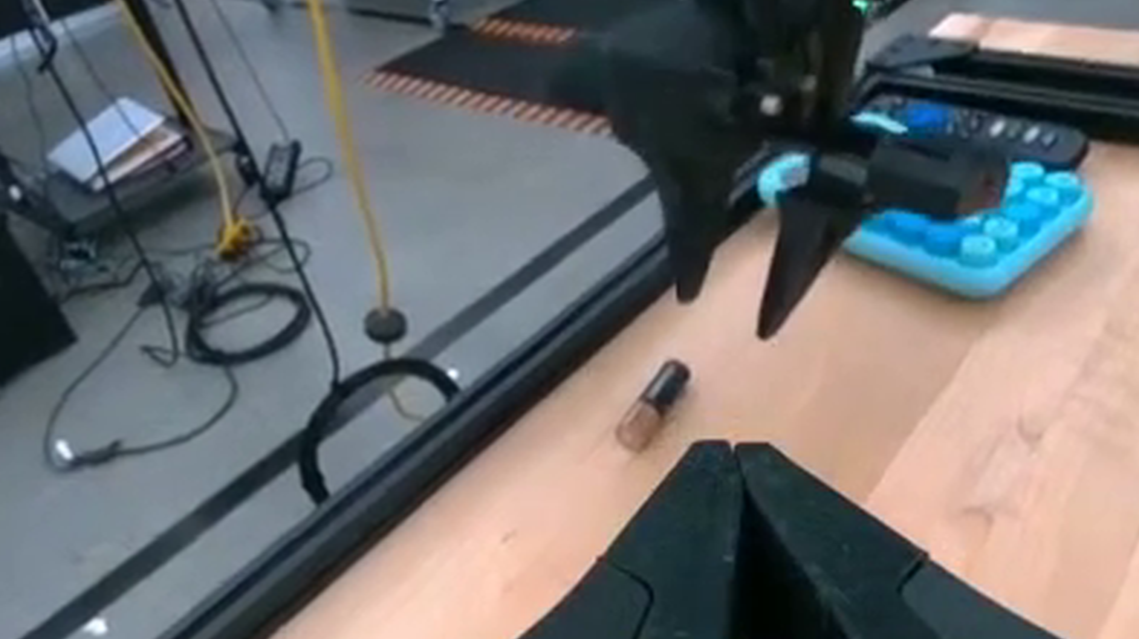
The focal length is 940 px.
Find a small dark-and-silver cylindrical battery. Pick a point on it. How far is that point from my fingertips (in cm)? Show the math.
Where the fingertips would meet: pixel (748, 491), depth ≈ 11.0 cm
Small dark-and-silver cylindrical battery: pixel (643, 420), depth ≈ 41.1 cm
Forward = object depth - fingertip depth = 41.1 - 11.0 = 30.1 cm
Right of the fingertips ≈ -1.8 cm
Down from the fingertips ≈ 2.2 cm
Straight-line distance = √(forward² + right² + down²) = √(30.1² + (-1.8)² + 2.2²) = 30.2 cm
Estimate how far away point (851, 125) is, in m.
0.339
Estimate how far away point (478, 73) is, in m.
3.212
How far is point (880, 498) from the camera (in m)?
0.370
